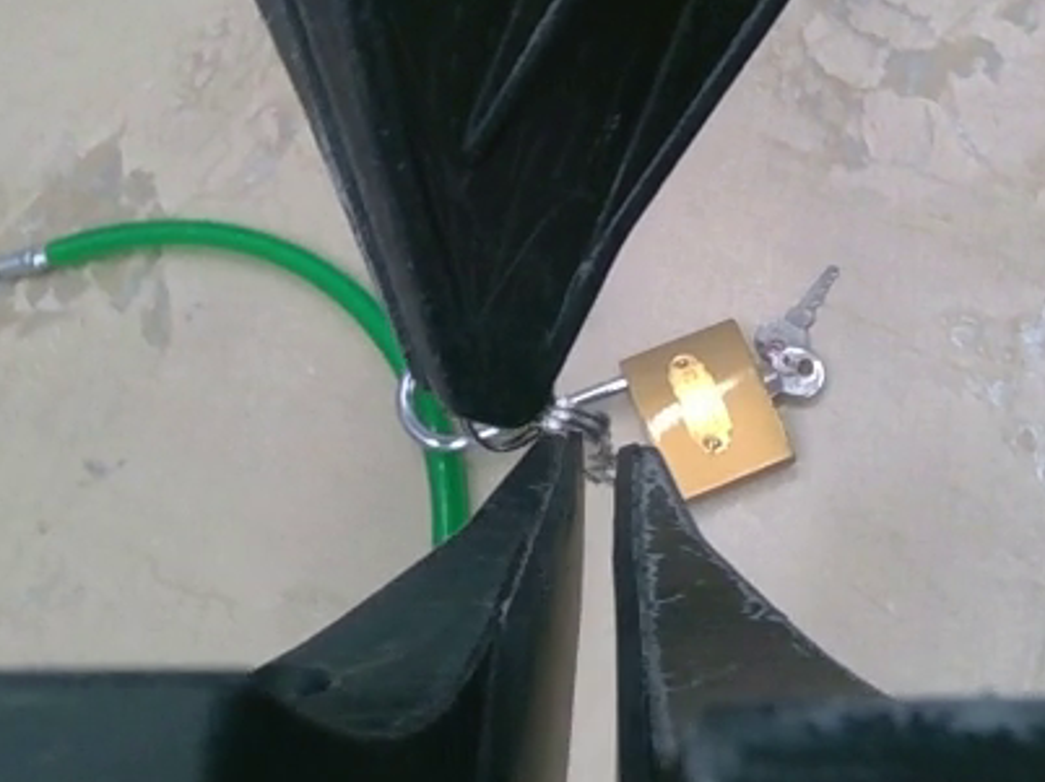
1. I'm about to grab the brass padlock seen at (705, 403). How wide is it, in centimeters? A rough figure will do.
About 4 cm
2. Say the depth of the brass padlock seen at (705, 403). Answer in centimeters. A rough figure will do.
About 39 cm
